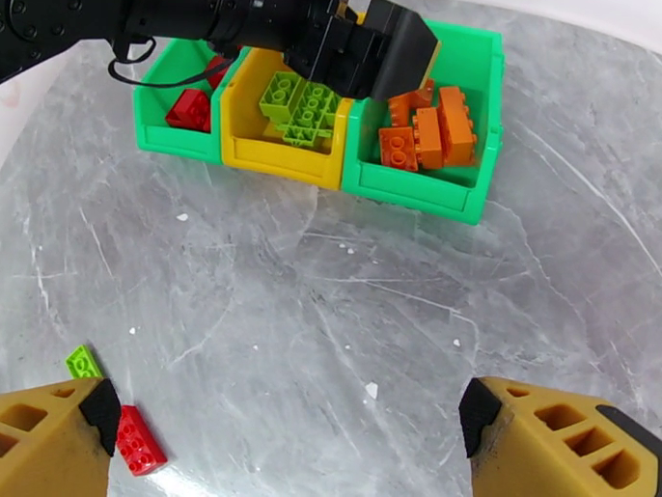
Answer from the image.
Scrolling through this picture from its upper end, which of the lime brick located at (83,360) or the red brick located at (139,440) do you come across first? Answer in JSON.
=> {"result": "the lime brick"}
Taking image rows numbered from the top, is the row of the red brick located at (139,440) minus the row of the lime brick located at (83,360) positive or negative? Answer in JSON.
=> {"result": "positive"}
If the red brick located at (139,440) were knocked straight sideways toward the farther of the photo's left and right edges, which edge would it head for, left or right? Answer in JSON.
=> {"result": "right"}
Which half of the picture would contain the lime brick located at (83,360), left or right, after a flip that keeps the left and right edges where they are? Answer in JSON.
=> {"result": "left"}
